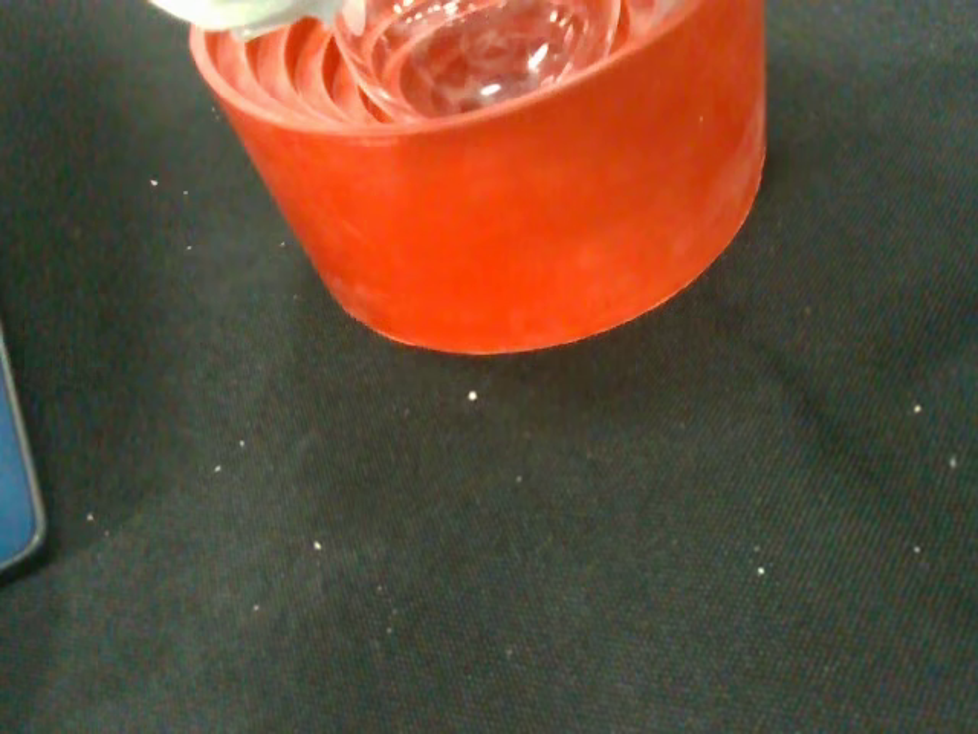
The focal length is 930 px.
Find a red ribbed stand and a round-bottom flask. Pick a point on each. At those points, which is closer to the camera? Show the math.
Red ribbed stand: at (505, 201), depth ≈ 13.6 cm
Round-bottom flask: at (466, 52), depth ≈ 16.5 cm
Compare the depths: 13.6 < 16.5
Closer to the camera: red ribbed stand
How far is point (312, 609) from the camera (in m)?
0.14
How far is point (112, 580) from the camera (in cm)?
15.3
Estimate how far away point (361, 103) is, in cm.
16.5
